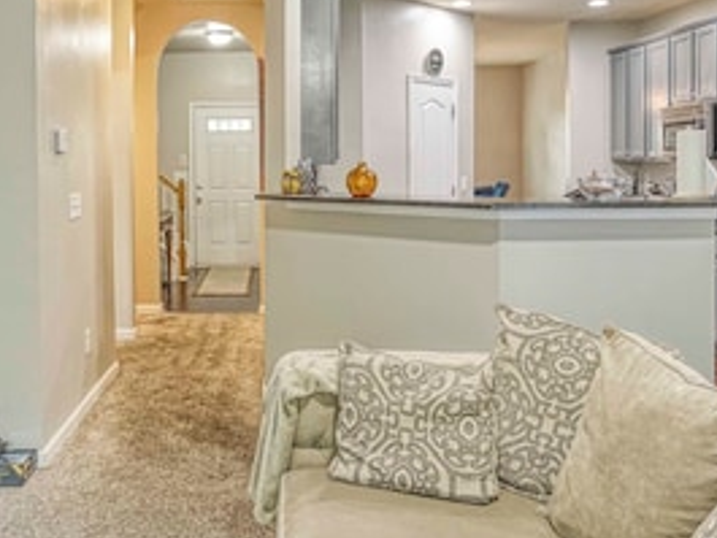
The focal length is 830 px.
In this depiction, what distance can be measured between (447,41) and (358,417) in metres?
5.37

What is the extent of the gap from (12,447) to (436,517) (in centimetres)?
222

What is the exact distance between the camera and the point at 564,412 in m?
2.16

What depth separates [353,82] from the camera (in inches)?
246

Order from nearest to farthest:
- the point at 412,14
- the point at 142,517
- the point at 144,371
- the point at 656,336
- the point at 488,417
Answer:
the point at 488,417, the point at 142,517, the point at 656,336, the point at 144,371, the point at 412,14

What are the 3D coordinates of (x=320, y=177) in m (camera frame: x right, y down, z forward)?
(-0.28, -0.64, 5.72)

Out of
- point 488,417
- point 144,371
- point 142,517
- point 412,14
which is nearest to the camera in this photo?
point 488,417

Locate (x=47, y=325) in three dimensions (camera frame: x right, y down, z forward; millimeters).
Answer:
(-1362, 244, 3569)

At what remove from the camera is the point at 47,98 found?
138 inches

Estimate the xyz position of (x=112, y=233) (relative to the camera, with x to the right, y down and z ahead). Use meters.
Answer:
(-1.59, -0.23, 5.25)

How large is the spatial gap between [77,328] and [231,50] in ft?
18.3

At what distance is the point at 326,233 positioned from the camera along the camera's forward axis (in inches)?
159

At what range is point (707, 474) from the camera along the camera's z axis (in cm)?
164

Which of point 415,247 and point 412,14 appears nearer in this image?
point 415,247

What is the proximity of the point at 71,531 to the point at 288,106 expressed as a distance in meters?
2.33

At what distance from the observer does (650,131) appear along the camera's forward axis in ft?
22.9

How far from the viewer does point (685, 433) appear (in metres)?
1.69

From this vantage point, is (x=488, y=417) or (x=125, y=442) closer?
(x=488, y=417)

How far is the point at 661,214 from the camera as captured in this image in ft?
11.7

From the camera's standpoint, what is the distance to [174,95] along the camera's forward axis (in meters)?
9.11

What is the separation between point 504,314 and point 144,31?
504 centimetres

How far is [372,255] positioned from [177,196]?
5511 mm

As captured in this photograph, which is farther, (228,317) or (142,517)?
(228,317)
